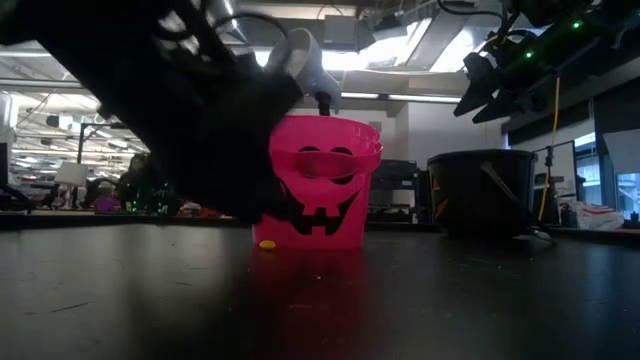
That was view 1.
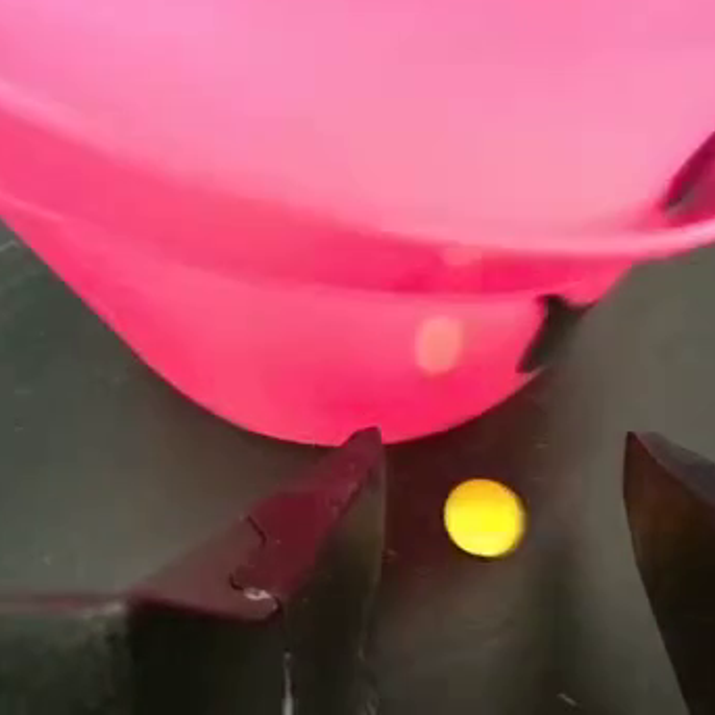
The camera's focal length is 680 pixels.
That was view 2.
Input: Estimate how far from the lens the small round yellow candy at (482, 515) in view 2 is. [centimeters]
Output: 12.7
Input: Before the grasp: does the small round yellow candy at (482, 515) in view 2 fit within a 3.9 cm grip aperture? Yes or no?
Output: yes
